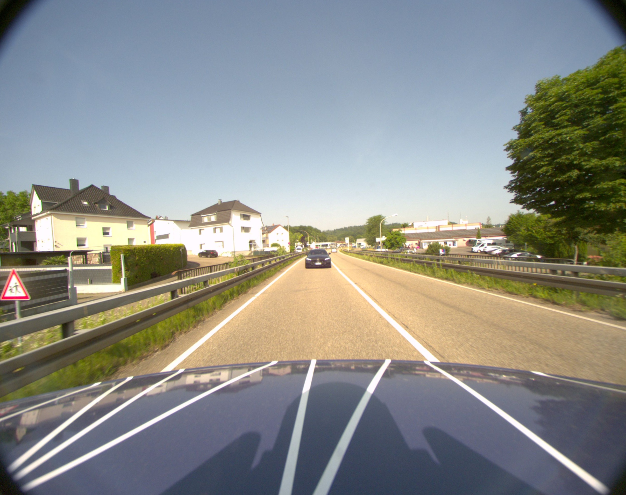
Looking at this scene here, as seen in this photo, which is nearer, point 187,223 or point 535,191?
point 535,191

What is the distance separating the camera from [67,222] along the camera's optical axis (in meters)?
28.6

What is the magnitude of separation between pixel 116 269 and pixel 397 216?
26.5 m

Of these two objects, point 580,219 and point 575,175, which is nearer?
point 575,175

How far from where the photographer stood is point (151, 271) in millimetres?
19936

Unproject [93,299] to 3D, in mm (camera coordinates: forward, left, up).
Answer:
(15285, 15323, -3425)

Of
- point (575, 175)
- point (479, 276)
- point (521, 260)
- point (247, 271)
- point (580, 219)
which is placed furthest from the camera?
point (521, 260)

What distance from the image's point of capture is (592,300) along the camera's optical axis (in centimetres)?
462

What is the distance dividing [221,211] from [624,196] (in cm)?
5059

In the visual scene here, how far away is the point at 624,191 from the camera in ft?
30.2

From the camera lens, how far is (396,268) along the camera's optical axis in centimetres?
1531

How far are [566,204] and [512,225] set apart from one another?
3956 centimetres

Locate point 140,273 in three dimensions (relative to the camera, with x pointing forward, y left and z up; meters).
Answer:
(18.65, 14.73, -2.01)

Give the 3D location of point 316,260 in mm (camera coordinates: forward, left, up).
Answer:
(17484, -199, -867)

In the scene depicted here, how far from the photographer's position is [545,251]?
101ft

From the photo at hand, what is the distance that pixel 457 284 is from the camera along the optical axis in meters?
9.01

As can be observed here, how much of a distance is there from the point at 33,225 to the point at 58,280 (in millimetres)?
30476

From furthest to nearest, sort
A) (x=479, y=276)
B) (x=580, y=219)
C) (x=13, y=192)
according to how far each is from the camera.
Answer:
(x=13, y=192) > (x=580, y=219) > (x=479, y=276)

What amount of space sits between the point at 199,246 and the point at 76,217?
21484 mm

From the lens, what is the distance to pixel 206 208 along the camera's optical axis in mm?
52427

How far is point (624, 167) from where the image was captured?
9.34 m

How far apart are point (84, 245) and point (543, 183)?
5207 cm
